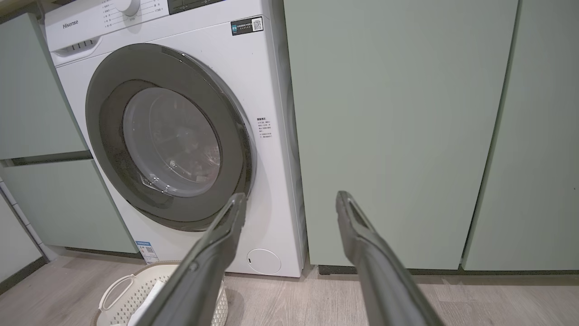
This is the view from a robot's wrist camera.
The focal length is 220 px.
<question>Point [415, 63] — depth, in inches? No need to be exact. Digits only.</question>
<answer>17</answer>
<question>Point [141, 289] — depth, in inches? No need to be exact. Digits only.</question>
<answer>25</answer>
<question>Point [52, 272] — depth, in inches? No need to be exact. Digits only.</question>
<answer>37</answer>
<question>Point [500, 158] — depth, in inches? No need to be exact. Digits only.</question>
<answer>19</answer>
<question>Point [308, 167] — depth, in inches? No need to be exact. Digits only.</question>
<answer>22</answer>
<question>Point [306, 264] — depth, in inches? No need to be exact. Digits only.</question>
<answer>31</answer>
